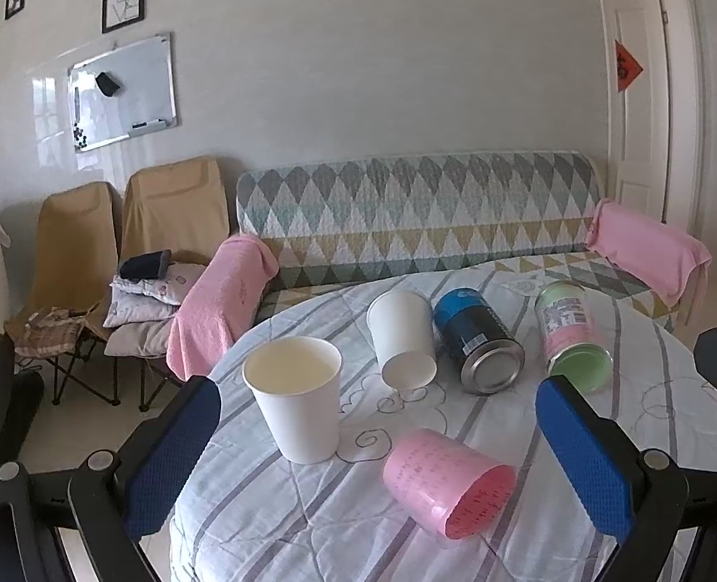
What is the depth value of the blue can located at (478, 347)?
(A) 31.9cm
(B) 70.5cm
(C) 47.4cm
A
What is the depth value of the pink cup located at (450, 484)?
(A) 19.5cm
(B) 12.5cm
A
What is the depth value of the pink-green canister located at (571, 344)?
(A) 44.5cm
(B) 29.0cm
B
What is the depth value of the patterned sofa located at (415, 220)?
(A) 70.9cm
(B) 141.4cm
B
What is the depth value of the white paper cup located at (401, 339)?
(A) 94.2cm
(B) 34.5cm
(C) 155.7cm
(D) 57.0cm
B
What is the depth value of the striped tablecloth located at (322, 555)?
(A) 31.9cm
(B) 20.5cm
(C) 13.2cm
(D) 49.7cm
B
